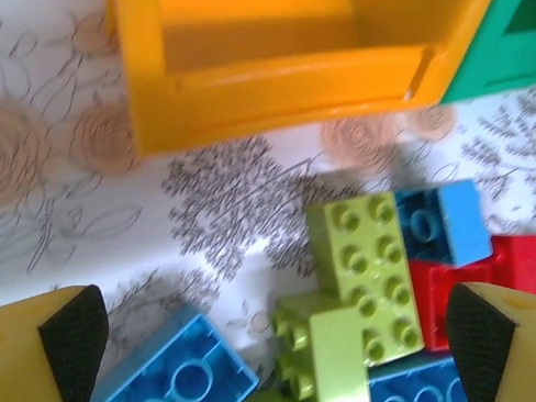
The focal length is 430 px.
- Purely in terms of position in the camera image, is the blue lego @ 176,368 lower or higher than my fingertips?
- The blue lego @ 176,368 is lower in the camera image.
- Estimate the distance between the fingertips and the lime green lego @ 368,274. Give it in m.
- It measures 0.08m.
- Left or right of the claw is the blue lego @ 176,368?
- My answer: left.
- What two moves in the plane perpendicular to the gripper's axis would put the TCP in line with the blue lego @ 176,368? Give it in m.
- It's 0.03m to the left and 0.05m down in the gripper's frame.
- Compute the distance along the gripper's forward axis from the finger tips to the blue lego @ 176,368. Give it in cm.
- 2cm more.
